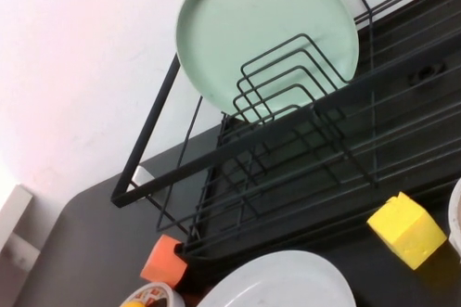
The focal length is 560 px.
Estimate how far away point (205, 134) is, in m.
0.76
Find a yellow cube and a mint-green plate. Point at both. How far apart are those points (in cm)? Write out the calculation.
Yellow cube: pixel (403, 223), depth ≈ 42.2 cm
Mint-green plate: pixel (250, 6), depth ≈ 56.1 cm
Offset across the image ≈ 23.2 cm
Depth offset = 56.1 - 42.2 = 13.9 cm
Straight-line distance = √(offset across the image² + depth offset²) = √(23.2² + 13.9²) = 27.0 cm
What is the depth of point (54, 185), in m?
0.92
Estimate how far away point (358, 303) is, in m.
0.44
